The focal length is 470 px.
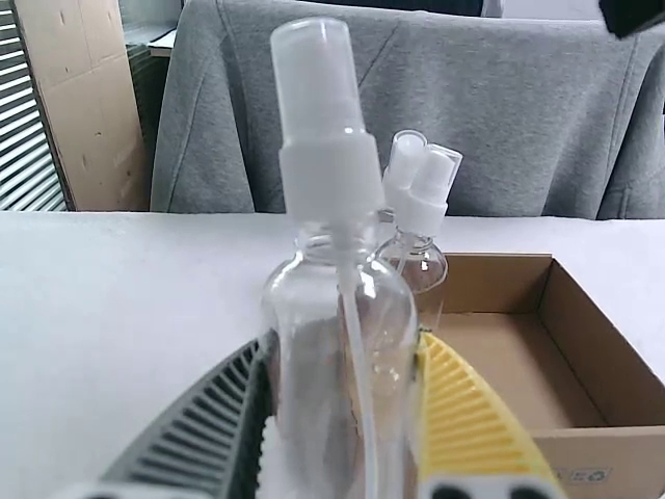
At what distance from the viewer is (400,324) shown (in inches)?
4.72

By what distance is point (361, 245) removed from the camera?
0.371ft

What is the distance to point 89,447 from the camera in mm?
268

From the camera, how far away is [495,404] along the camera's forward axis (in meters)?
0.11

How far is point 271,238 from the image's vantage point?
47.1cm

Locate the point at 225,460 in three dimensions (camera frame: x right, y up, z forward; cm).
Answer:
(-2.0, -3.9, 8.8)

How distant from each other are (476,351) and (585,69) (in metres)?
0.34

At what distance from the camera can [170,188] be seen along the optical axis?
1.838 ft

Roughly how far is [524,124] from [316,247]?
19.05 inches

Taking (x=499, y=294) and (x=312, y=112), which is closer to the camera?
(x=312, y=112)

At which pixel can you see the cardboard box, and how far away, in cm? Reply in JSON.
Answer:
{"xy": [582, 344], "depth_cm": 33.7}

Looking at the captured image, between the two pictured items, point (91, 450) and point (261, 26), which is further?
point (261, 26)

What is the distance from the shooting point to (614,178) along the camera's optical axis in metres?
0.57

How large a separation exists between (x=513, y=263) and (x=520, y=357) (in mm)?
72

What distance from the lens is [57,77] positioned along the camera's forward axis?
47.48 inches

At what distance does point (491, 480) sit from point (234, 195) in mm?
511

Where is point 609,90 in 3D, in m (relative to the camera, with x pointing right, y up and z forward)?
(0.301, 0.177, 0.514)

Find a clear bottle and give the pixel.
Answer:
[333, 344]
